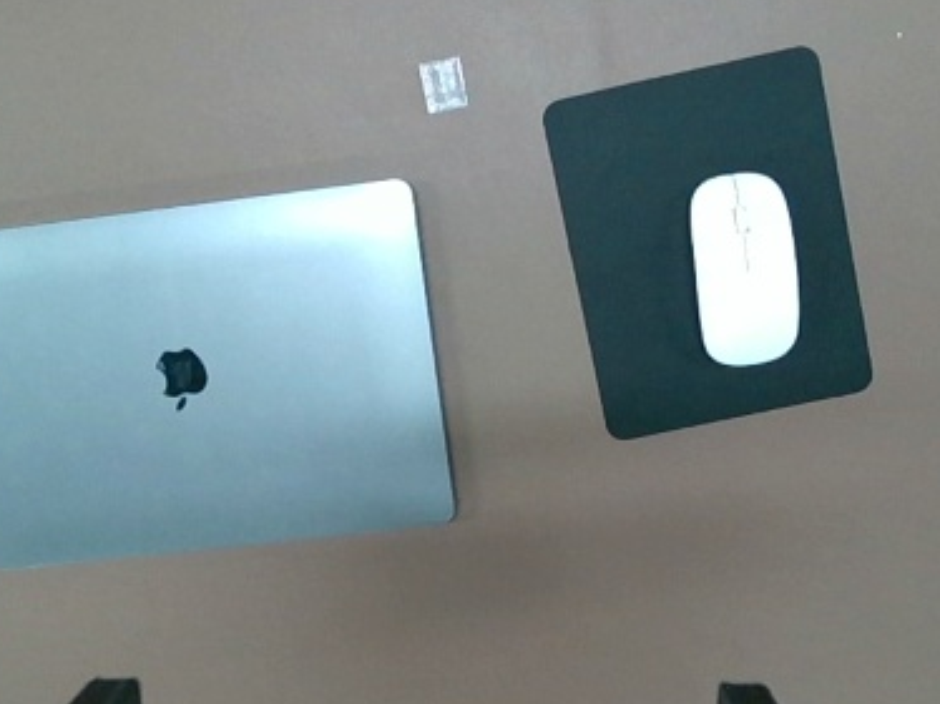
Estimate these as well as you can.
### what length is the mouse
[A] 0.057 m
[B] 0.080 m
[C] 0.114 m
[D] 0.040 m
C

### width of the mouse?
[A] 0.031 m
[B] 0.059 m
B

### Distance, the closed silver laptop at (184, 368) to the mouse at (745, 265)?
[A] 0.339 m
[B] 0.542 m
A

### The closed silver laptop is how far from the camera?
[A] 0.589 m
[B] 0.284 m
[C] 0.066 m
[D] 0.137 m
A

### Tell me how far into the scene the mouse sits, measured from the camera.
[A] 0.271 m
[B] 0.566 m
B

